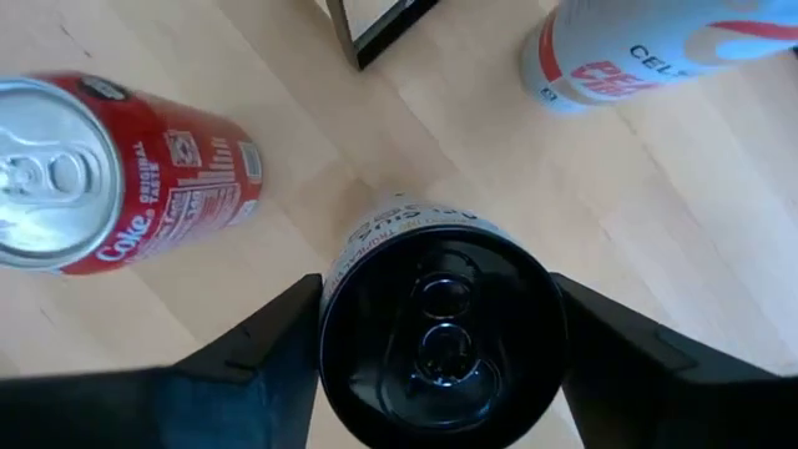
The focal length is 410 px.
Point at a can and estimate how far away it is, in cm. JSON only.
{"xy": [131, 173], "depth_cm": 11.6}
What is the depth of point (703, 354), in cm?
6.4
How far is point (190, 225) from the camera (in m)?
0.152
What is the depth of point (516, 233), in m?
0.242
